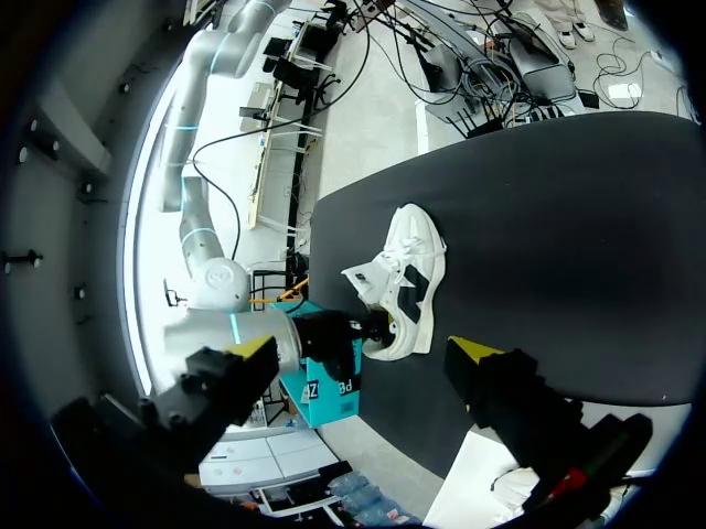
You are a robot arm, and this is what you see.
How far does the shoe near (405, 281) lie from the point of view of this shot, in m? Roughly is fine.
0.38 m
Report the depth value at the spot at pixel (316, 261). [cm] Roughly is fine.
87 cm
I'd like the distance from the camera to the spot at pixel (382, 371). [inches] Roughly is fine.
20 in
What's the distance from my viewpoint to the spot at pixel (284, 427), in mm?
2592 mm
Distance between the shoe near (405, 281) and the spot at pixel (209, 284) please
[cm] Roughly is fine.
31 cm
